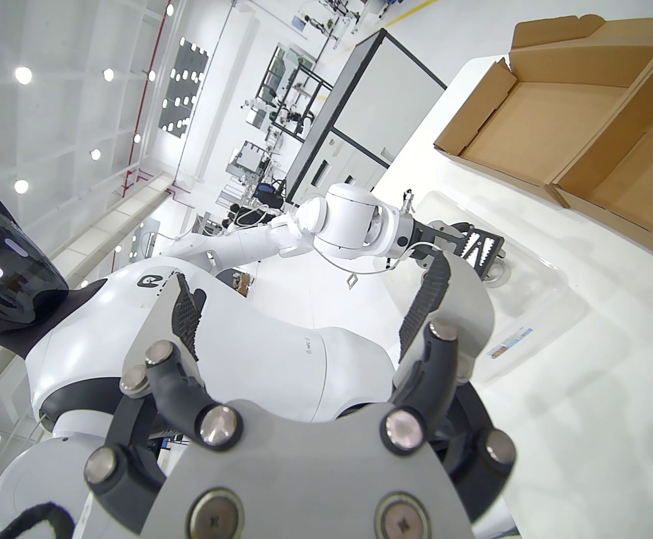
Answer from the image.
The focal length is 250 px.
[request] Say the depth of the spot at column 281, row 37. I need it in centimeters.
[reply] 405.9
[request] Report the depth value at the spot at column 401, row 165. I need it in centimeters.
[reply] 78.8
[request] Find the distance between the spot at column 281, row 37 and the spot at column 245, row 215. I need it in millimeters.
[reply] 3331
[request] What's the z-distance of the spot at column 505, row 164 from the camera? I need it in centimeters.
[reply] 44.8
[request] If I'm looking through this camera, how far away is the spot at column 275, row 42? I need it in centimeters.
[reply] 409.6
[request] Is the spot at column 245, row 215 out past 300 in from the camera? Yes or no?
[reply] no
